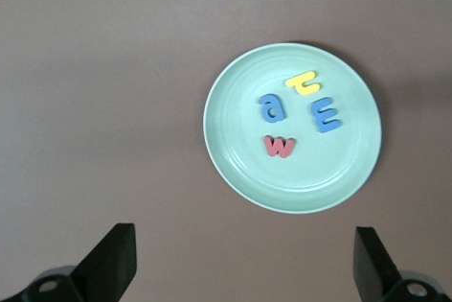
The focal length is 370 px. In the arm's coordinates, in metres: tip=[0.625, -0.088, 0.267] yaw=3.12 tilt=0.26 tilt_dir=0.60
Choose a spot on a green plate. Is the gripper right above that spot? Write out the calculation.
Green plate: pixel (328, 163)
Spot straight below the gripper: (310, 104)
Error right in the picture ≈ 0.023 m
Error up in the picture ≈ -0.070 m
Picture right, in the arm's axes = (cos(yaw), sin(yaw)) = (cos(3.12), sin(3.12)) = (-1.000, 0.022)
Picture up, in the arm's axes = (-sin(yaw), cos(yaw)) = (-0.022, -1.000)
Move = error right * picture right + error up * picture up = 0.023 * (-1.000, 0.022) + (-0.070) * (-0.022, -1.000) = (-0.021, 0.071) m
Goal = tip + move = (0.625, -0.088) + (-0.021, 0.071) = (0.604, -0.017) m
Length of the move = sqrt((-0.021)^2 + 0.071^2) = 0.074 m
Lined up (within 0.02 m)? 0.074 >= 0.02, so no
